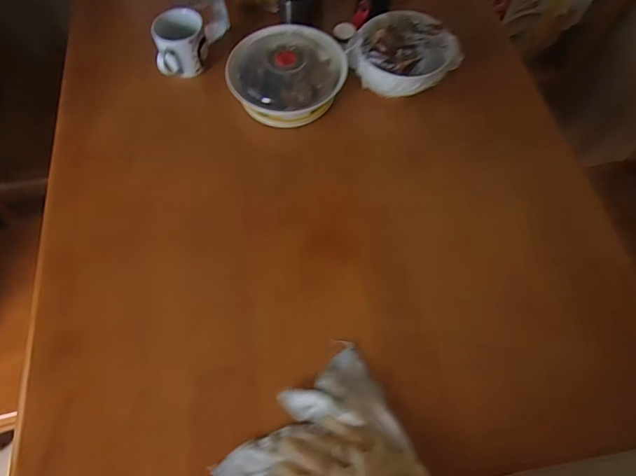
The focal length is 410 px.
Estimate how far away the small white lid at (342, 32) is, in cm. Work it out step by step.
Edges: (332, 30), (356, 30)
Actual size ~ 4.1 cm
Size in the image = 356 - 332 = 24 px
Distance from the camera = focal length * actual size / size in the image = 410 * 4.1 / 24 = 70.0 cm
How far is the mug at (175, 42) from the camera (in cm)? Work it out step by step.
Edges: (179, 6), (179, 77)
Actual size ~ 12.2 cm
Size in the image = 77 - 6 = 71 px
Distance from the camera = focal length * actual size / size in the image = 410 * 12.2 / 71 = 70.5 cm
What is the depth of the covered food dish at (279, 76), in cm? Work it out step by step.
Edges: (224, 75), (347, 75)
Actual size ~ 20.9 cm
Size in the image = 347 - 224 = 123 px
Distance from the camera = focal length * actual size / size in the image = 410 * 20.9 / 123 = 69.7 cm
